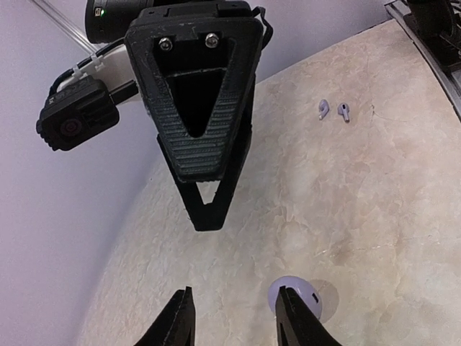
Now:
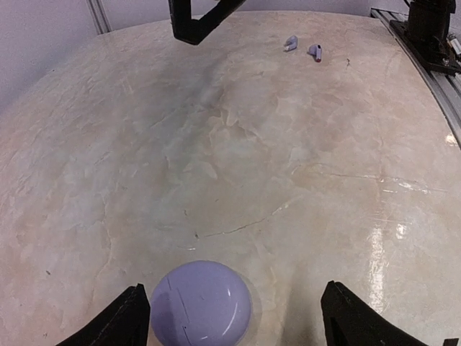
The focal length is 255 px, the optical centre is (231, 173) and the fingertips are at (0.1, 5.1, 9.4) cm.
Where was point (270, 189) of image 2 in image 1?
[317, 271]
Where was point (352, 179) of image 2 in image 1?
[375, 250]
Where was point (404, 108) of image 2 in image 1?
[425, 148]
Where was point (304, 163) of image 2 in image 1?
[340, 244]
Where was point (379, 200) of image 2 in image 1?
[395, 264]
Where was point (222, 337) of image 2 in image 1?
out of view
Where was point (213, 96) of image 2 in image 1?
[274, 194]
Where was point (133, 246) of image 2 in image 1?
[242, 323]
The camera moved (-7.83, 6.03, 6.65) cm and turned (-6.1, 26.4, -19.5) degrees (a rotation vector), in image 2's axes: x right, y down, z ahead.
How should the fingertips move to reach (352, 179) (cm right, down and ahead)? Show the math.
Match in image 1: (375, 250)
Lens distortion: large, but it mostly cancels out here
With the camera's turn undone = (375, 250) rotated by (6.1, -26.4, 19.5) degrees = (221, 234)
Shift in x = 221 - 352 = -131 px
Pixels from centre = 221 - 231 = -10 px
Depth = (focal length · move right - pixels from centre · move ahead) / shift = (255 · (-7.83) - (-10) · 6.65) / (-131) = (-1996.65 - (-66.5)) / (-131) = -1930.15 / (-131) = 14.7 cm
Right of the camera ≈ 7.6 cm
Down from the camera ≈ 0.4 cm
From the fingertips = (right, down, depth) - fingertips = (7.6, 0.4, 14.7) - (0.1, 5.1, 9.4) = (7.5, -4.7, 5.3) cm
If I closed now, would that point be between the fingertips? no
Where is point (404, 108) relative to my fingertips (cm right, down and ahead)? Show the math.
Match in image 1: (425, 148)
Lens distortion: large, but it mostly cancels out here
With the camera's turn undone = (425, 148) rotated by (6.1, -26.4, 19.5) degrees = (284, 164)
Shift in x = 284 - 404 = -120 px
Pixels from centre = 284 - 231 = 53 px
Depth = (focal length · move right - pixels from centre · move ahead) / shift = (255 · (-7.83) - 53 · 6.65) / (-120) = (-1996.65 - 352.45) / (-120) = -2349.1 / (-120) = 19.6 cm
Right of the camera ≈ 16.3 cm
Down from the camera ≈ -6.1 cm
From the fingertips = (right, down, depth) - fingertips = (16.3, -6.1, 19.6) - (0.1, 5.1, 9.4) = (16.2, -11.2, 10.2) cm
If I closed now, would that point be between the fingertips? no
